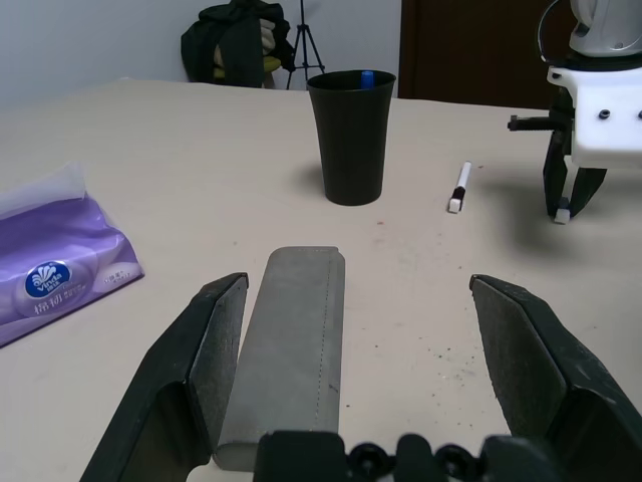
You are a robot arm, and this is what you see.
- I'm wondering how far the spot at <391, 431> is from the spot at <178, 130>. I need it in centimeters.
- 58.7 cm
- I'm wondering how far the spot at <209, 112> is from the spot at <370, 61>. I need it in centimeters.
- 177.6 cm
- I'm wondering how far the spot at <49, 245> is from the spot at <401, 319>. I need it in centimeters.
- 24.6 cm
- Is distance camera to the spot at <209, 112> smaller than 200 cm? Write 1 for yes and 0 for no.
- 1
